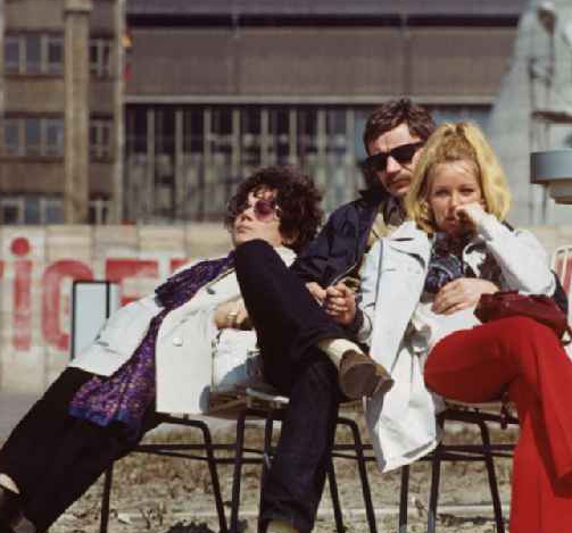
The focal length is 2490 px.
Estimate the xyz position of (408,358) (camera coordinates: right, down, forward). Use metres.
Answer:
(0.36, 0.27, 7.32)

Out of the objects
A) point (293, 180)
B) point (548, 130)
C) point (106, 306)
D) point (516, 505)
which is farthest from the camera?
point (548, 130)

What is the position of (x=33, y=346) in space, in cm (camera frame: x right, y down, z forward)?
(-243, 76, 2397)

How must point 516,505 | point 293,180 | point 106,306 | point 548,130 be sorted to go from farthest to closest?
point 548,130 > point 106,306 > point 293,180 > point 516,505

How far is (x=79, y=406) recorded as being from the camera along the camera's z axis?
774 centimetres

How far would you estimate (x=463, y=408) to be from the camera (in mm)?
7792

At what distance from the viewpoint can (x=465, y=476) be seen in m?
13.0

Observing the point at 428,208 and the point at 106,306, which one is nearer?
the point at 428,208

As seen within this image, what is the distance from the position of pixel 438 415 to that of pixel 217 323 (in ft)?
2.84

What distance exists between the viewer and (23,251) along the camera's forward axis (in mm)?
23888

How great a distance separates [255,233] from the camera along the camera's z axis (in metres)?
8.17

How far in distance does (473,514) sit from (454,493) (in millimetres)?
1173

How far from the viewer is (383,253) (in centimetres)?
742

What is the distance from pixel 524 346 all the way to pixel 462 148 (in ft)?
2.59

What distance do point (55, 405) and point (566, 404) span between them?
5.81 ft

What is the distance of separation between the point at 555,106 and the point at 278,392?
33766mm

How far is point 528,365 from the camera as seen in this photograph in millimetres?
6922

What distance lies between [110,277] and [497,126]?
66.6 feet

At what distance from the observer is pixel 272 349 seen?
24.0 feet

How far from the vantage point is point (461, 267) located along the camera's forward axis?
7571 mm

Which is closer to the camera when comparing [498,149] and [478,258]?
[478,258]

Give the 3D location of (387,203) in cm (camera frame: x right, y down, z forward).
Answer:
(33, -20, 806)

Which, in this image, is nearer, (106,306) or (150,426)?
(150,426)
